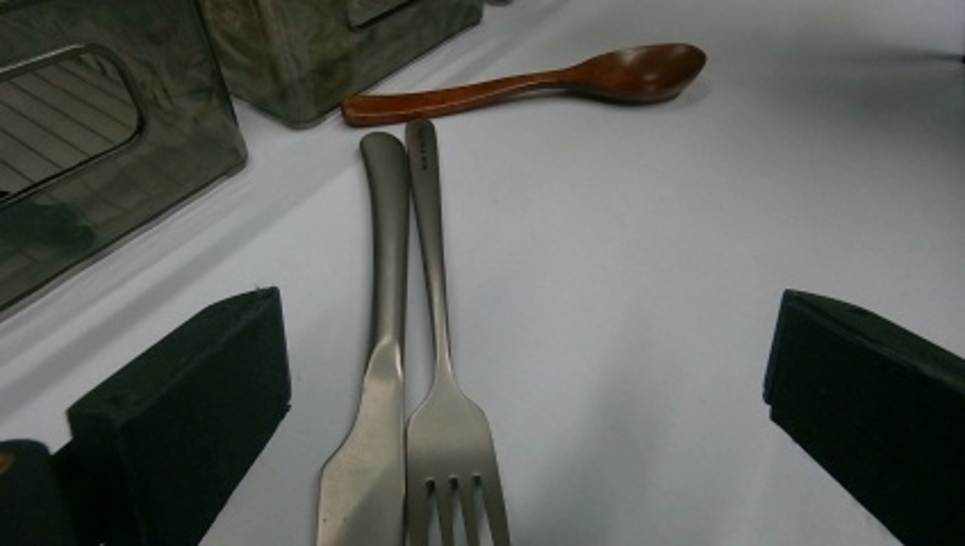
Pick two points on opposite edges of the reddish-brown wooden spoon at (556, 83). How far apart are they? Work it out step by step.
Actual size ≈ 17.6 cm
Edges: (341, 105), (701, 69)
Apparent size = √((701 - 341)² + (105 - 69)²) = 362 px
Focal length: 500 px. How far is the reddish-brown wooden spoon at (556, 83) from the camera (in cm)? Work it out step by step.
Depth = focal length × actual size / apparent size = 500 × 17.6 / 362 = 24.3 cm
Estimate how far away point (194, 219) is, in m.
0.180
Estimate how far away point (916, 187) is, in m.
0.224
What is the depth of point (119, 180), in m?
0.159
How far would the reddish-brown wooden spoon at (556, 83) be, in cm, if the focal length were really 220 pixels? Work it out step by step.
Depth = focal length × actual size / apparent size = 220 × 17.6 / 362 = 10.7 cm
